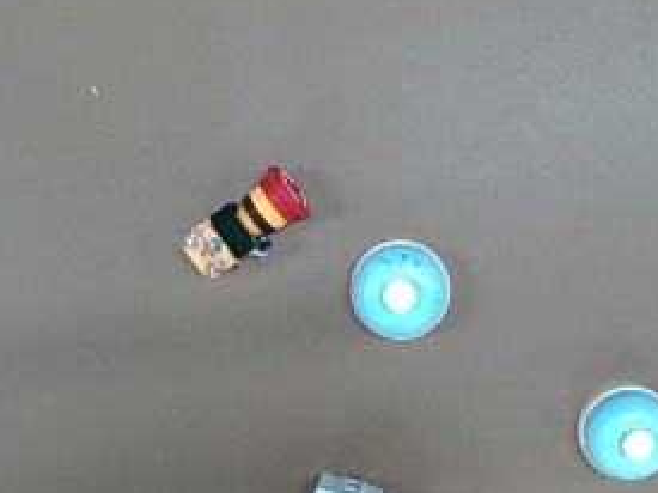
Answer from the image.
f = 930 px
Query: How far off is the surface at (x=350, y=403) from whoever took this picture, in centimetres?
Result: Maybe 61.1 cm.
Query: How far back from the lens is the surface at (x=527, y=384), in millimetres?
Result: It's roughly 598 mm from the lens.
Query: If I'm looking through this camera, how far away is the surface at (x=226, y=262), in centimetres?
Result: 58.8 cm, roughly.
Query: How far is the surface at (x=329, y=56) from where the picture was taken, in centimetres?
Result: Depth: 60.0 cm.
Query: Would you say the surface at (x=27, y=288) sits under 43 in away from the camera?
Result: Yes.
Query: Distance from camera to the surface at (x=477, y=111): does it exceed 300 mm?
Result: Yes.
